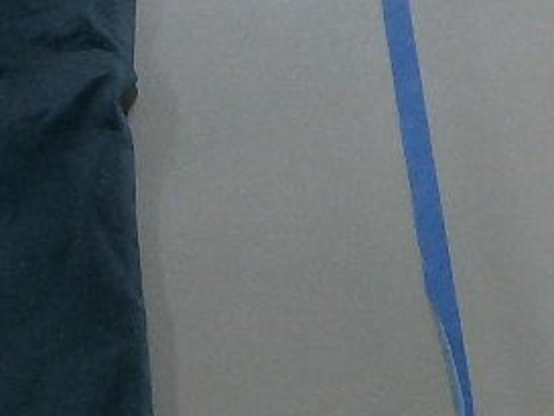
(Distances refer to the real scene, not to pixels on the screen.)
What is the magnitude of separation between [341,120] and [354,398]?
3.83 inches

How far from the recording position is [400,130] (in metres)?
0.336

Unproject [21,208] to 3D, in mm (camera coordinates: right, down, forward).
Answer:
(-91, 0, 327)

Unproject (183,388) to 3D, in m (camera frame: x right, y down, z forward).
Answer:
(-0.032, 0.061, 0.315)

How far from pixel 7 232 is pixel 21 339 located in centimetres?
3.9

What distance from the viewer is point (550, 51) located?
34.2 cm

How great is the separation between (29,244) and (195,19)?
0.104 metres

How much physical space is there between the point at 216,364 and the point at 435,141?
109 millimetres

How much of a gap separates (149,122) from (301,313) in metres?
0.088

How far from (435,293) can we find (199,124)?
10.1 cm

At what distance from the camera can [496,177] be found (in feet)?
1.086

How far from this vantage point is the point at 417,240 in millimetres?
326

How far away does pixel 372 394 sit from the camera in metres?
0.313

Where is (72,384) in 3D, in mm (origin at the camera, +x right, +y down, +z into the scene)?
(-69, 60, 312)

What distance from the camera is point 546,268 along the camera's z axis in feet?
1.059

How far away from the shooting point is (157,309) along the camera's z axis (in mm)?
321

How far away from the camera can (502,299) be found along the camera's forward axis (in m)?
0.320

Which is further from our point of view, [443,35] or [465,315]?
[443,35]

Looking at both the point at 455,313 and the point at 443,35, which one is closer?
the point at 455,313

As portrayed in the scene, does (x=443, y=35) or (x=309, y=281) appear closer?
(x=309, y=281)

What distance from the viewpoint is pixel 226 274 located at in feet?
1.064
